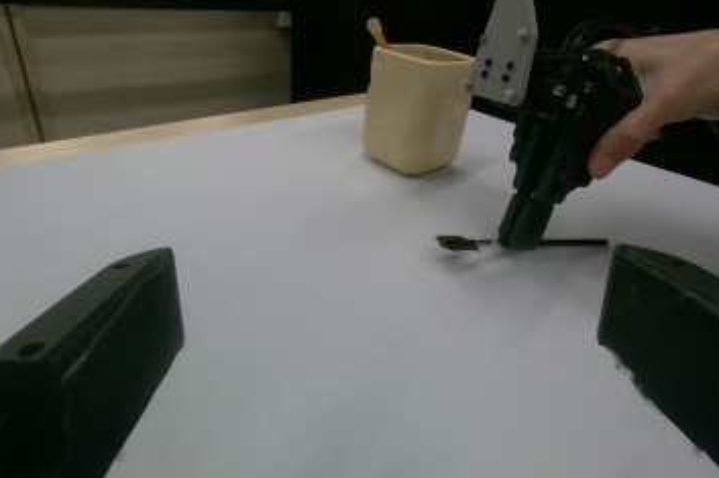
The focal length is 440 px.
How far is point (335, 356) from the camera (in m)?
0.23
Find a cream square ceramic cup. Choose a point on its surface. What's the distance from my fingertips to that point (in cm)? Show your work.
Where the fingertips would meet: at (387, 260), depth ≈ 11.2 cm
Cream square ceramic cup: at (420, 98), depth ≈ 39.2 cm
Ahead = object depth - fingertip depth = 39.2 - 11.2 = 28.0 cm
Right of the fingertips ≈ 5.7 cm
Down from the fingertips ≈ -12.7 cm
Total distance = √(ahead² + right² + down²) = √(28.0² + 5.7² + (-12.7)²) = 31.3 cm
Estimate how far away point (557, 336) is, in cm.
26.2
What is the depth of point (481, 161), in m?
0.50
